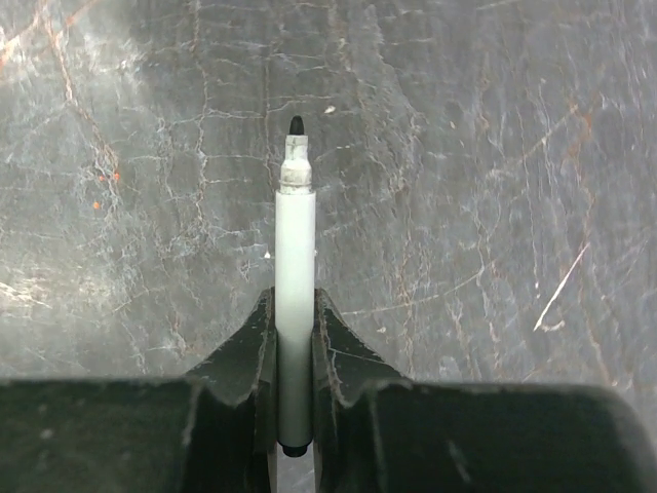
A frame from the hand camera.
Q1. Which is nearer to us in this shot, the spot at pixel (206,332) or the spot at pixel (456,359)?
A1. the spot at pixel (206,332)

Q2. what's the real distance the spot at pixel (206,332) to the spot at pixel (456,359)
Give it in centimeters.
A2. 14.6 cm

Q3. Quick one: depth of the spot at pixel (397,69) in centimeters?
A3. 23.8 cm

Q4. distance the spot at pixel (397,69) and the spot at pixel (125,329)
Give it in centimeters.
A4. 18.8 cm

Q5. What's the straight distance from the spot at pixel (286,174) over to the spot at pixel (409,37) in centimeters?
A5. 18.1 cm

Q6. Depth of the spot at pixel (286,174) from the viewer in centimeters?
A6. 9.5 cm

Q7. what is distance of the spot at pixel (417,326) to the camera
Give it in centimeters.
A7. 25.1 cm

